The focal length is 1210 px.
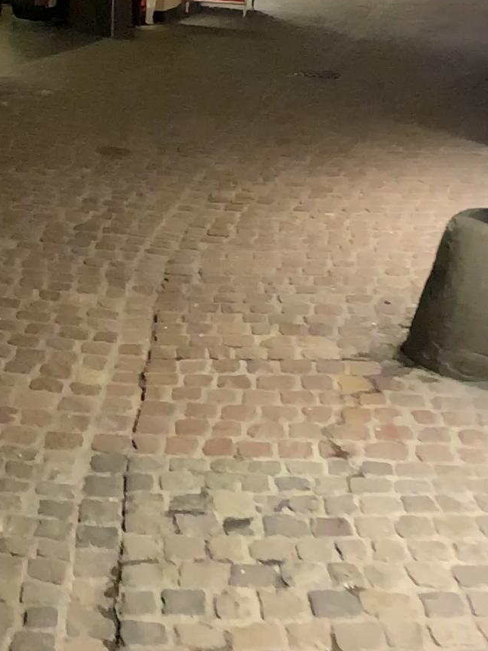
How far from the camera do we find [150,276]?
171 inches

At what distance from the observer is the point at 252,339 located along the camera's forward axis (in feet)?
12.5

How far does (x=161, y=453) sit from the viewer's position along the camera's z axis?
3.06m

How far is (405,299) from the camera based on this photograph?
4.26m

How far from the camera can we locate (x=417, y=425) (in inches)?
129

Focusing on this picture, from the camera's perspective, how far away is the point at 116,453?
304 cm

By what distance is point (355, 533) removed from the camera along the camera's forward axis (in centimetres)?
274

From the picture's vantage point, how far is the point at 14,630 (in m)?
2.30
